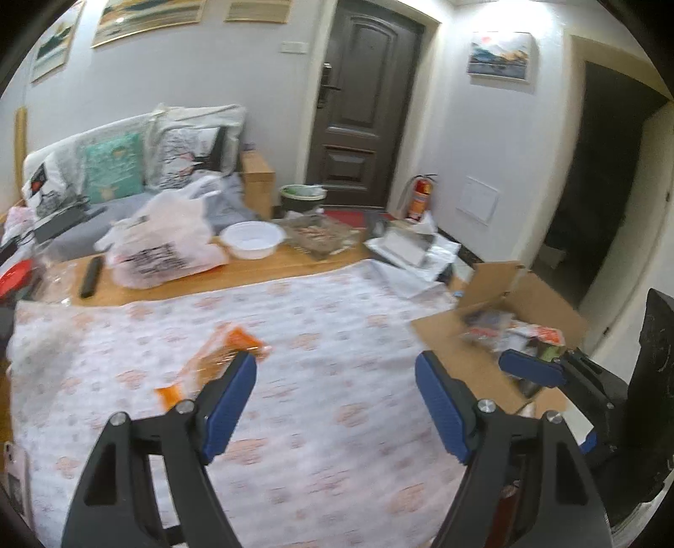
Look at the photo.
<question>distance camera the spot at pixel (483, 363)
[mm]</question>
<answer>Around 237 mm.</answer>
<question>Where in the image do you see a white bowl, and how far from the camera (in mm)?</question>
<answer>(251, 239), 563 mm</answer>
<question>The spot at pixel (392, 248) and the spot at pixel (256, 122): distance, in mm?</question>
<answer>Around 1443 mm.</answer>
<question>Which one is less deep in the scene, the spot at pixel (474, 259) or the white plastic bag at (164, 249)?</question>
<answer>The white plastic bag at (164, 249).</answer>
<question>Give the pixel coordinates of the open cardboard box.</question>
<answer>(476, 363)</answer>
